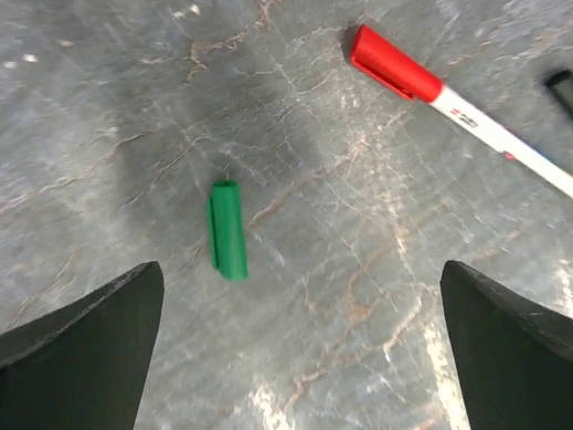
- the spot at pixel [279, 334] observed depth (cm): 23.0
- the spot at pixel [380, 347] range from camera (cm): 24.3
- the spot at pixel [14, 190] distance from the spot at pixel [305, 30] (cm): 12.8
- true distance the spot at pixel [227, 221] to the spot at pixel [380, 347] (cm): 10.7
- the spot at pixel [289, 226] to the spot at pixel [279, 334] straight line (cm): 5.6
